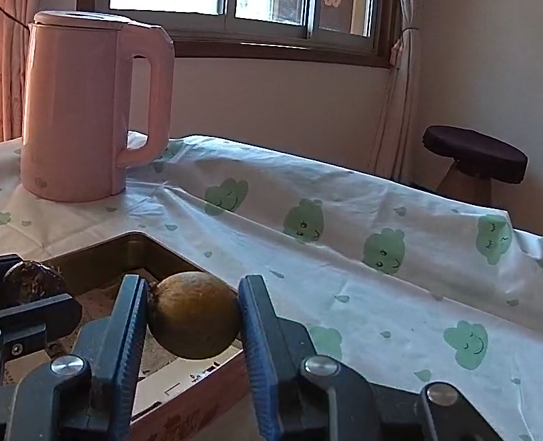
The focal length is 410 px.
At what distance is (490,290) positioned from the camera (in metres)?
0.37

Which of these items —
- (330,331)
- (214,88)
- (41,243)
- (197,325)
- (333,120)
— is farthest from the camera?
(333,120)

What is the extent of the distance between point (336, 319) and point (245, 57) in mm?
1357

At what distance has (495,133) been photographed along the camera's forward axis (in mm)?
2186

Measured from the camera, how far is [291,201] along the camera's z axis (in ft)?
1.50

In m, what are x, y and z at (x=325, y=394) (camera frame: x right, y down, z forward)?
(0.012, 0.034, 0.076)

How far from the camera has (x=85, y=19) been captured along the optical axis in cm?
36.0

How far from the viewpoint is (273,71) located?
1.62m

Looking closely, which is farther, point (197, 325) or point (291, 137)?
point (291, 137)

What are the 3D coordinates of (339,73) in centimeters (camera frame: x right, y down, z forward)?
(35.9, -72.0, 194.6)

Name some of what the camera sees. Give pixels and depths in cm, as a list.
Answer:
- tan-brown fruit (194, 313): 10.9 cm

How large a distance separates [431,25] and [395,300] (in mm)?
2419

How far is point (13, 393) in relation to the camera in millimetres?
68

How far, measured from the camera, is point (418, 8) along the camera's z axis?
2028mm

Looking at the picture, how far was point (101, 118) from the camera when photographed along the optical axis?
16.51 inches

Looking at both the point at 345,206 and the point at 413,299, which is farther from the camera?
the point at 345,206

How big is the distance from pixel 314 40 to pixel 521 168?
1.21 metres

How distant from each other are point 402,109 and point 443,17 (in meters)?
0.68
